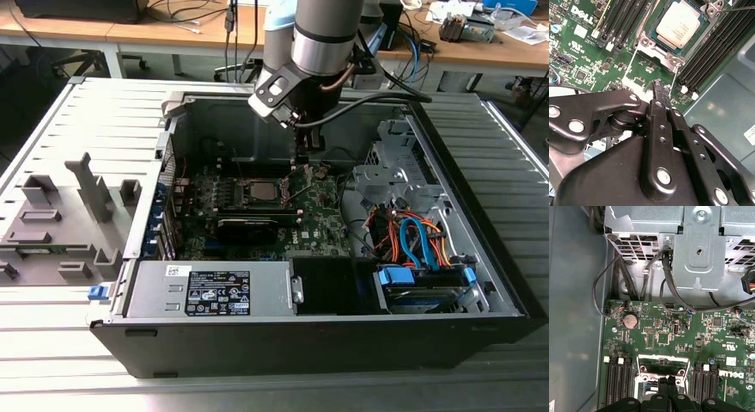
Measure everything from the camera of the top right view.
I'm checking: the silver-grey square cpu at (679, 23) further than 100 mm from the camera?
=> yep
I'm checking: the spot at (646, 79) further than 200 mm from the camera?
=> yep
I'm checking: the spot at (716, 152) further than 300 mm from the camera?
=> nope
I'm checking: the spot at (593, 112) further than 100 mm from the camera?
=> nope
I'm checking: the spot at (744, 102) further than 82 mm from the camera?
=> yep
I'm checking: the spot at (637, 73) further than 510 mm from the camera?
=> nope
